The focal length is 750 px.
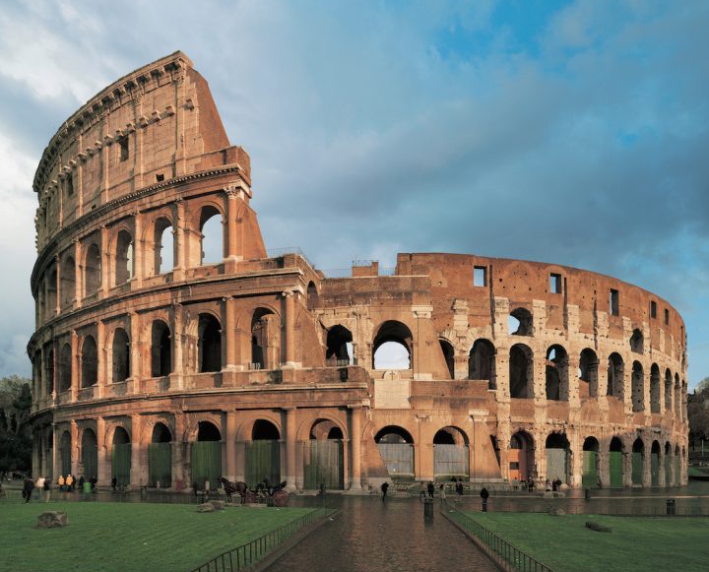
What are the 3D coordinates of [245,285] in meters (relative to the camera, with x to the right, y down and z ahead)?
(-5.39, -0.05, 36.97)

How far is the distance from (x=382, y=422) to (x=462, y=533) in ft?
61.2

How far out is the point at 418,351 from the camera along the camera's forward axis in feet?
130

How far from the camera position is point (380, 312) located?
132 ft

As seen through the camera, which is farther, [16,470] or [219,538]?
[16,470]

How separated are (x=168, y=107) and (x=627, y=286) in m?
32.3

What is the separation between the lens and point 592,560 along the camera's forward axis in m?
16.1

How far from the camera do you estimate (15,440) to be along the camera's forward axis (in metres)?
71.8

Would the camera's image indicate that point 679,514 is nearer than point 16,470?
Yes

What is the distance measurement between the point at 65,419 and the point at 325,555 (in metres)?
31.5

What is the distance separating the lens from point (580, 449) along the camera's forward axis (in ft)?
151

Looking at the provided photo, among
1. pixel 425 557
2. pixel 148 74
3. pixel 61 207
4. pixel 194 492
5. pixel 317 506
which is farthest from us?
pixel 61 207

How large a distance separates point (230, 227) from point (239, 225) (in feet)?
1.77

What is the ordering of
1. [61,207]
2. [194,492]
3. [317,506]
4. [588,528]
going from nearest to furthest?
1. [588,528]
2. [317,506]
3. [194,492]
4. [61,207]

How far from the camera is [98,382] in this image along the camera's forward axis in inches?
1635

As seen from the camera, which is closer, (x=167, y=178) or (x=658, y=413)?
(x=167, y=178)

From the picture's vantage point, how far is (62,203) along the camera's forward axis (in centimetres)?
4895

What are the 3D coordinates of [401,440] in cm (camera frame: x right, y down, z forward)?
(456, 1509, 7286)

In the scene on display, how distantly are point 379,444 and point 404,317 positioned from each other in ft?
22.3

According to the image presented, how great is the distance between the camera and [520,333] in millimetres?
46541

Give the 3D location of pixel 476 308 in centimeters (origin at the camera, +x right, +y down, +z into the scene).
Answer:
(724, 135, 4444)

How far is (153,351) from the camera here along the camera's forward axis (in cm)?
4092

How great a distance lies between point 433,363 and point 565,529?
716 inches
